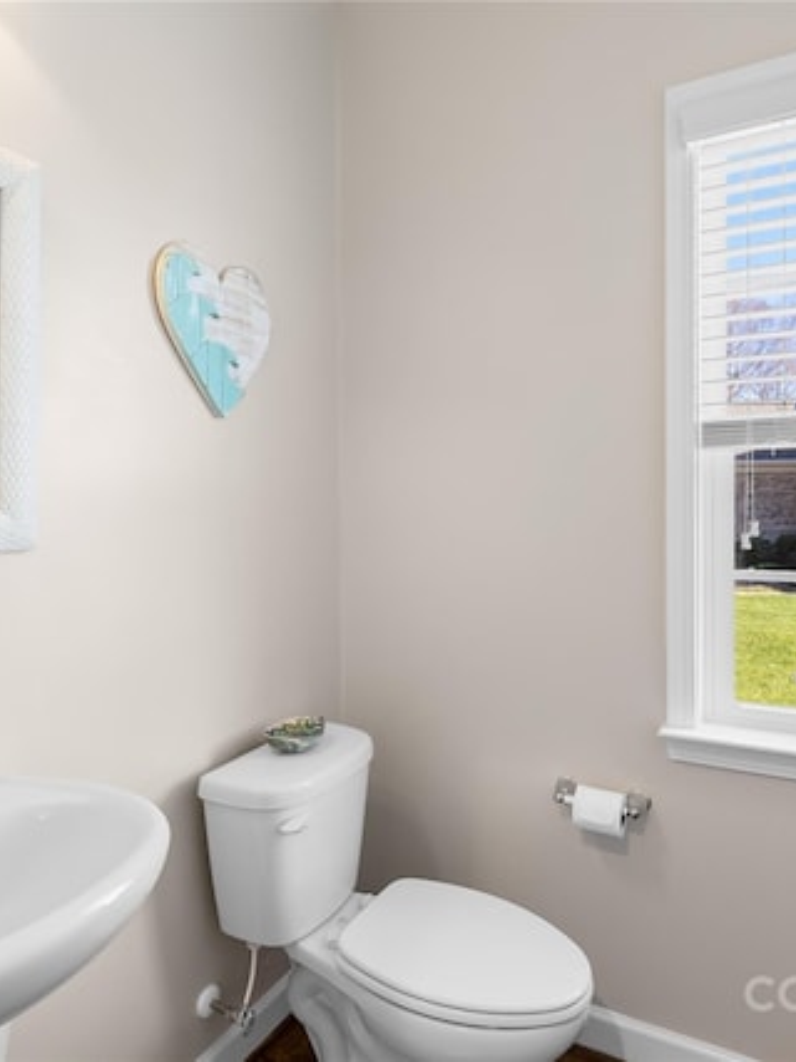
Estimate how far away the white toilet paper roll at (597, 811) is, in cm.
168.3
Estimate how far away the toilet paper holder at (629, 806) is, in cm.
168.2
